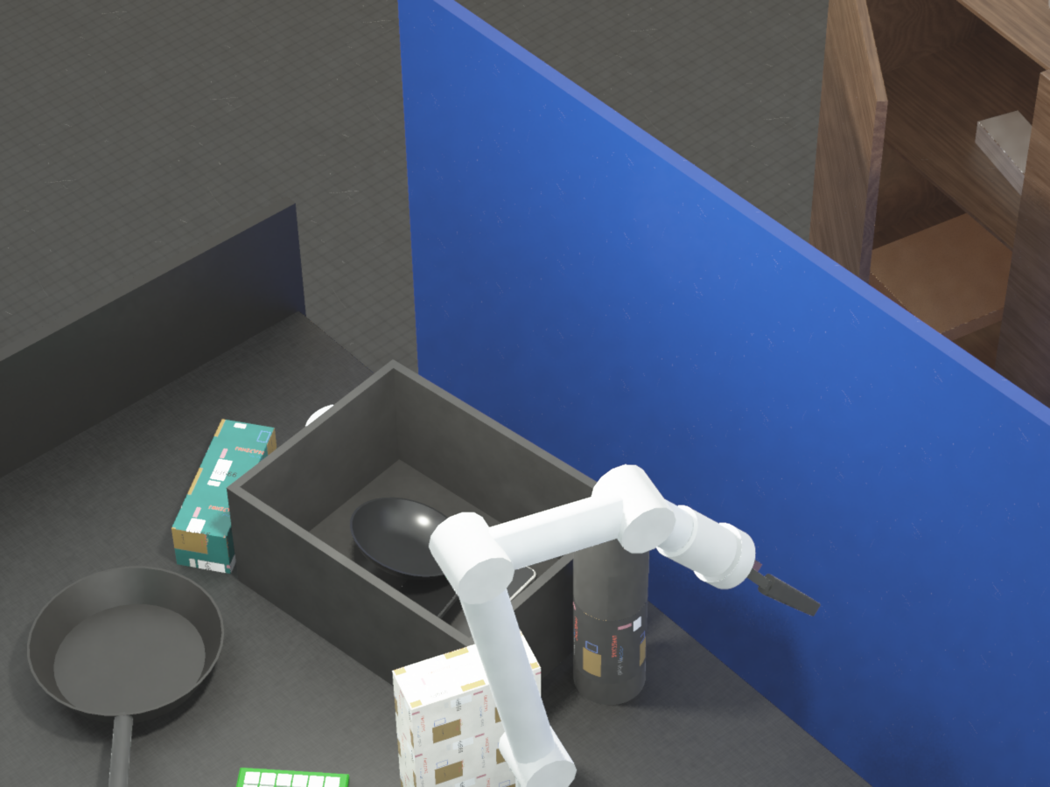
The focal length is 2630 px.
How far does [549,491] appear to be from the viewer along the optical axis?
3.285m

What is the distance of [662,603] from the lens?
3.753 meters

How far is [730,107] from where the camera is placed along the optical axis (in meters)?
5.266

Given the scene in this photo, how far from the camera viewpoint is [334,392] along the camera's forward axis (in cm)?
358.7

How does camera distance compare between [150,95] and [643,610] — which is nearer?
[643,610]

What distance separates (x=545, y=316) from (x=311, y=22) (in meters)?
2.039

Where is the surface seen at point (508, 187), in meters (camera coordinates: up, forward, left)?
(0.277, 3.536, 0.022)

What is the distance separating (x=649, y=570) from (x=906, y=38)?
0.851 metres

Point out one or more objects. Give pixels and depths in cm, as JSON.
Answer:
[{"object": "box", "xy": [208, 496], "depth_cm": 335.3}, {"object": "bowl", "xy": [397, 536], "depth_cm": 334.8}]

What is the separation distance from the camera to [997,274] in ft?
12.848

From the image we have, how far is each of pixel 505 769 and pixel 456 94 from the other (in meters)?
0.963

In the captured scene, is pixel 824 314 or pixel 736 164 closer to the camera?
pixel 824 314

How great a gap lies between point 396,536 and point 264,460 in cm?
20.8

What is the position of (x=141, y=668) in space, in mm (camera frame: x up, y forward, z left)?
(-338, 3234, 471)

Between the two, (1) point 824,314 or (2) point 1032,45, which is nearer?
(1) point 824,314

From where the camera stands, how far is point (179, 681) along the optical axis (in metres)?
3.218

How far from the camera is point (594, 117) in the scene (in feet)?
10.796

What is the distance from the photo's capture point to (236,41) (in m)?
5.446
